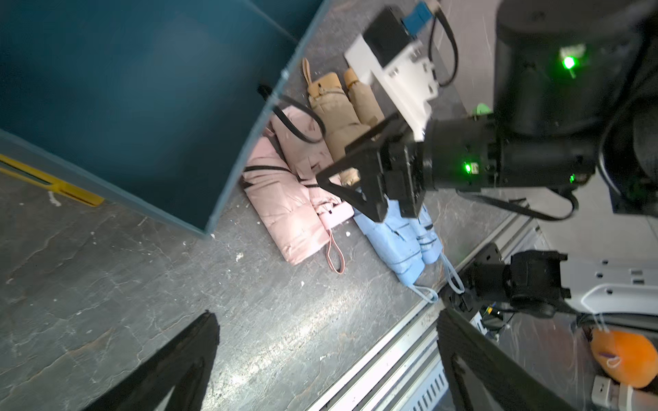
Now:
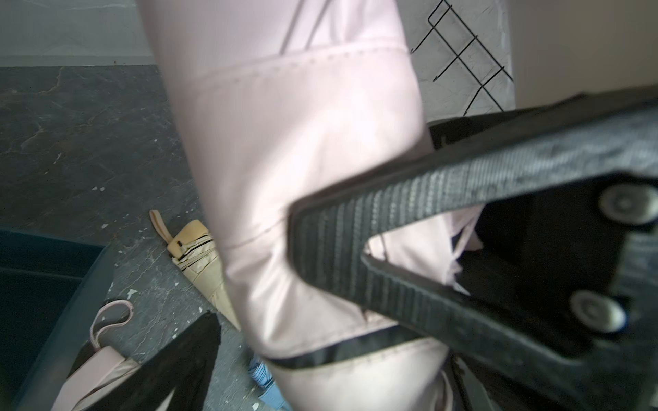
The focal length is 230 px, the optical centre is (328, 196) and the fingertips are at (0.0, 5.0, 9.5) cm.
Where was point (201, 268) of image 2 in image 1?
[328, 108]
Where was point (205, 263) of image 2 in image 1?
[332, 106]
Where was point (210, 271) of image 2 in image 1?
[337, 113]
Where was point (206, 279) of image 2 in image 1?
[331, 117]
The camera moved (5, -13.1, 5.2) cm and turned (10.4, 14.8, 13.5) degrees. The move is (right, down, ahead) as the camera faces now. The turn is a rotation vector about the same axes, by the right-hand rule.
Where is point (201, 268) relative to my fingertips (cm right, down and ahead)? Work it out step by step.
In image 1: (328, 108)
Lens distortion: small, but non-square pixels can throw off triangulation
Estimated depth ≈ 30.0 cm
Right of the camera ≈ -16.5 cm
Down from the camera ≈ 8.7 cm
Offset = (right, down, depth) − fingertips = (-16.5, 8.7, 30.0) − (0.0, 5.0, 9.5) = (-16.5, 3.7, 20.5) cm
If I closed now, would that point be between the fingertips? no
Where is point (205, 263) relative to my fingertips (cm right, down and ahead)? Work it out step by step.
In image 1: (332, 106)
Lens distortion: small, but non-square pixels can throw off triangulation
Estimated depth ≈ 30.2 cm
Right of the camera ≈ -16.1 cm
Down from the camera ≈ 8.2 cm
Offset = (right, down, depth) − fingertips = (-16.1, 8.2, 30.2) − (0.0, 5.0, 9.5) = (-16.1, 3.2, 20.7) cm
If I closed now, would that point be between the fingertips? no
